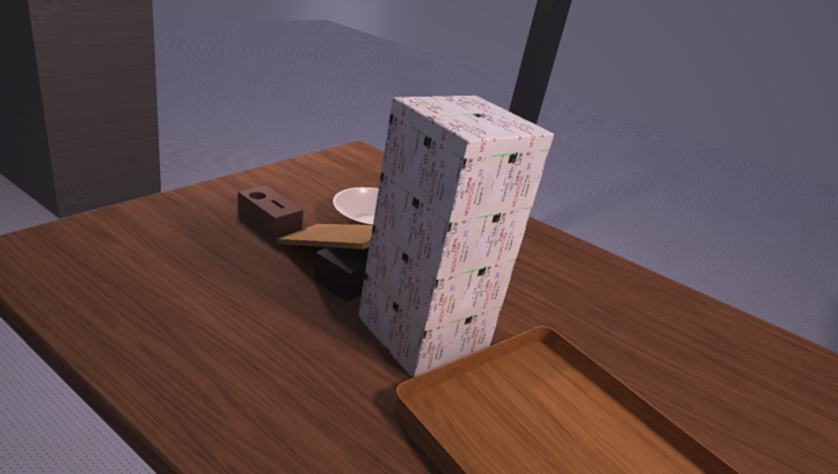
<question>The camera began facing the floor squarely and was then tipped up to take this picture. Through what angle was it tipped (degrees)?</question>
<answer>62</answer>
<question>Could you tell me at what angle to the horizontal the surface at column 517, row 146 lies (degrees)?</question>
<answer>90</answer>
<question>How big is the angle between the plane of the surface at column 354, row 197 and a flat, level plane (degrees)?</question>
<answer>46</answer>
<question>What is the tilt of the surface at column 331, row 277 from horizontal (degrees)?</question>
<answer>90</answer>
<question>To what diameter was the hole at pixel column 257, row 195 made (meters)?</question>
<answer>0.023</answer>
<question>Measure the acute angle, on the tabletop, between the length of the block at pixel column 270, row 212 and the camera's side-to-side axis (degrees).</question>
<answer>42</answer>
